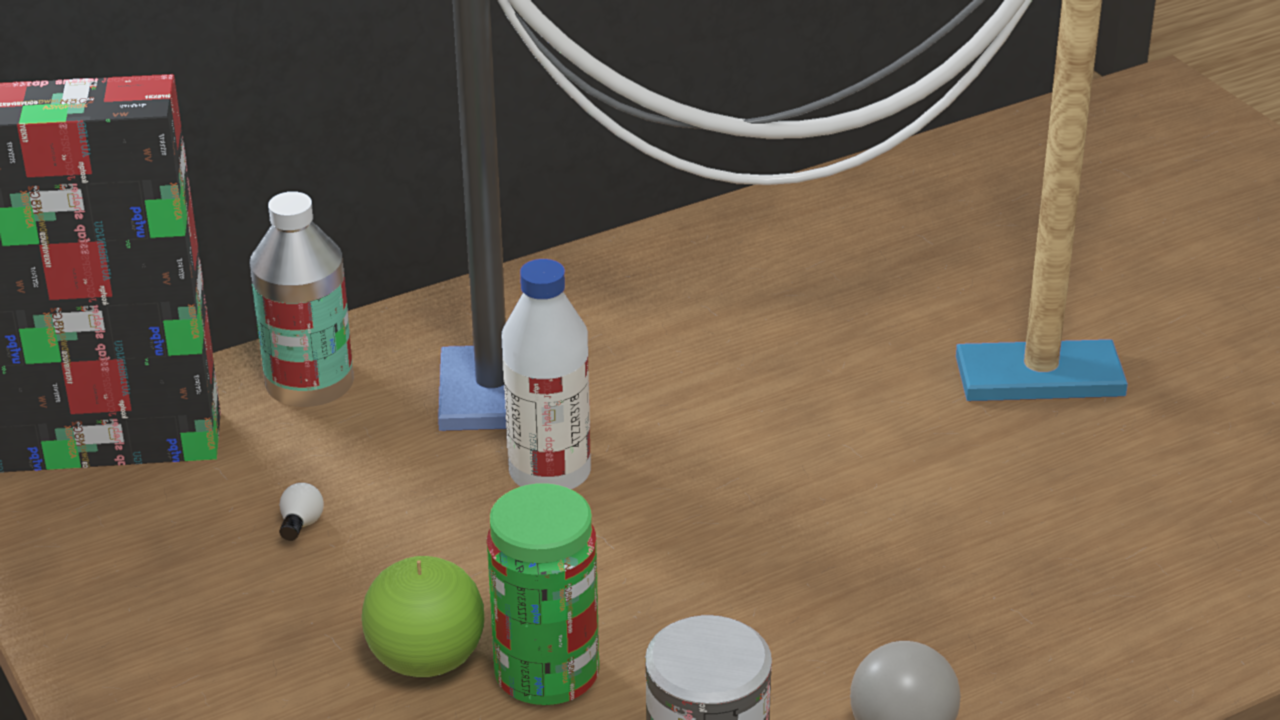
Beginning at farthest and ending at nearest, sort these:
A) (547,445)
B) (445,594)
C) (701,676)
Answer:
1. (547,445)
2. (445,594)
3. (701,676)

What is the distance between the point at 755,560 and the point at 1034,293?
0.302 m

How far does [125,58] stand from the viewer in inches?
73.68

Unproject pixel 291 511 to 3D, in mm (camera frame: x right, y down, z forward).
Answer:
(-240, 104, 1658)

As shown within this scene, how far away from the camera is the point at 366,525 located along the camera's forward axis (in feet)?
5.511

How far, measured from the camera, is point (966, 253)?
76.74 inches

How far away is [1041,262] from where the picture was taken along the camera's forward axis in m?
1.740

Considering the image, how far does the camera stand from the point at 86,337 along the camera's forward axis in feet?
5.470

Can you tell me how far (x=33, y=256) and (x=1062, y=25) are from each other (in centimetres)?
71.3

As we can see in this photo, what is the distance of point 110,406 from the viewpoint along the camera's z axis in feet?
5.589

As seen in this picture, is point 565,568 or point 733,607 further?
point 733,607

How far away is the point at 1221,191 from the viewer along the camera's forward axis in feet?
6.633

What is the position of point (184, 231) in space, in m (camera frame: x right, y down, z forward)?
(-0.307, -0.087, 1.624)

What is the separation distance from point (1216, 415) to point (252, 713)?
2.417ft

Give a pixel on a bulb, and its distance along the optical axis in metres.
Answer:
(299, 509), 1.658 metres

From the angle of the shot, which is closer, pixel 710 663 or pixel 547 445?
pixel 710 663

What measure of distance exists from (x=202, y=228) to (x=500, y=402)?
368 millimetres

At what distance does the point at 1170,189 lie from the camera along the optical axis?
202.5 centimetres
